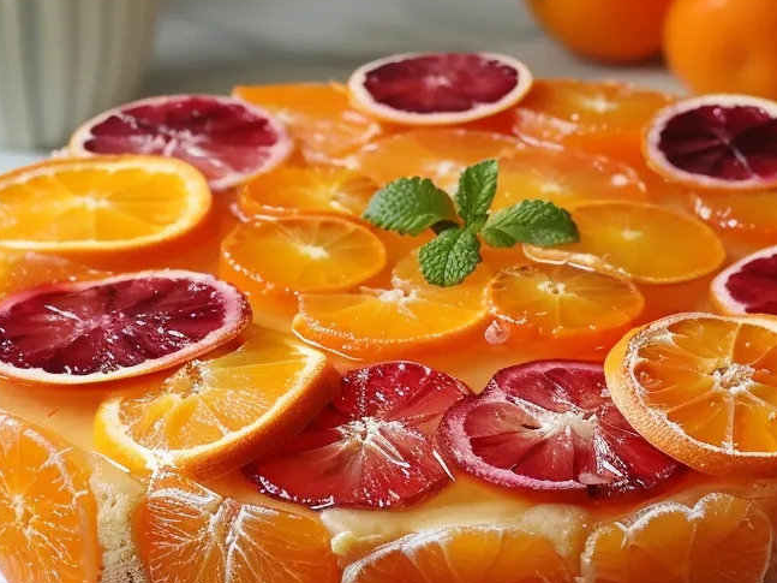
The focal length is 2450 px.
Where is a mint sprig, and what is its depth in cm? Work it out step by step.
Pixel: (465, 220)
Opposite edges: (364, 215), (575, 227)
Size in pixels = sqrt((575 - 364)**2 + (227 - 215)**2) = 211 px
Physical size ~ 5.6 cm
Depth = focal length * physical size / size in pixels = 2450 * 5.6 / 211 = 65.0 cm
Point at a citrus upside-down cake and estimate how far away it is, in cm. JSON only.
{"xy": [455, 385], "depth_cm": 59.4}
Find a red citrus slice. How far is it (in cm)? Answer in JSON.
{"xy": [105, 326], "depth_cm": 60.4}
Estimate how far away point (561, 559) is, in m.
0.561
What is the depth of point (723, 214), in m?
0.668
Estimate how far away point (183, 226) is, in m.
0.645
